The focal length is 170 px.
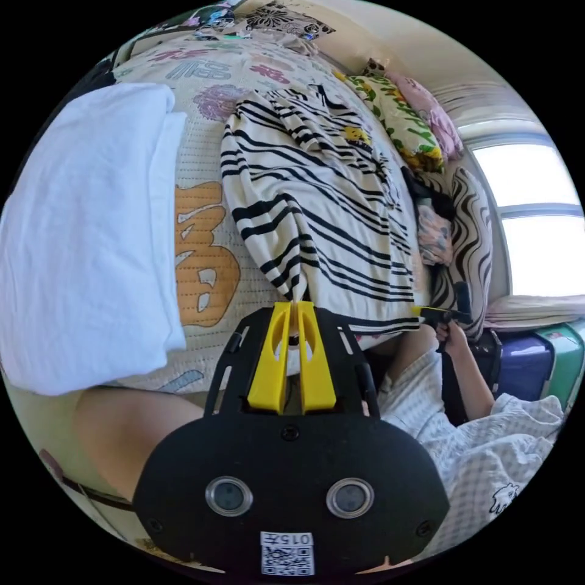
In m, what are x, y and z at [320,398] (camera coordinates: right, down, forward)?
(0.010, 0.040, 0.061)

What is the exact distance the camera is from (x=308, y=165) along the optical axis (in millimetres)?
231

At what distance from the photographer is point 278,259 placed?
7.36 inches

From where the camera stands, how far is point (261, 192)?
0.18 m

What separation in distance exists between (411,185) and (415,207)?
11.1 cm

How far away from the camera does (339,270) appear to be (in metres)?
0.27

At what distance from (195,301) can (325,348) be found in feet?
0.46

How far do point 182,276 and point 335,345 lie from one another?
15.8cm

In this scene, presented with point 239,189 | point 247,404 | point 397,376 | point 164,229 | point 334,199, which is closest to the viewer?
point 247,404

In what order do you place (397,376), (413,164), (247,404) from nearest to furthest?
(247,404) < (397,376) < (413,164)

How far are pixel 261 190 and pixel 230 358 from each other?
191 millimetres

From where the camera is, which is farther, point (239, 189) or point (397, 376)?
point (397, 376)

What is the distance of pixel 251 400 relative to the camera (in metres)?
0.06

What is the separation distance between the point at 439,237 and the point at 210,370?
35.75 inches

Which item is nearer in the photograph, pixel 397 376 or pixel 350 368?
pixel 350 368

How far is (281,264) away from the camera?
0.613ft

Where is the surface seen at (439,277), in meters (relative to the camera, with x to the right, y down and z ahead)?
(0.698, -0.101, 0.642)

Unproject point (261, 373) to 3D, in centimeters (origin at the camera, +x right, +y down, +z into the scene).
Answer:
(-1.4, 3.3, 7.1)

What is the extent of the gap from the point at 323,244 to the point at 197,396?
0.887ft

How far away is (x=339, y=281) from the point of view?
0.27 m

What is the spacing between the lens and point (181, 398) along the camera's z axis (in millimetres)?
152

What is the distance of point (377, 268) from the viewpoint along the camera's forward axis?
0.34m
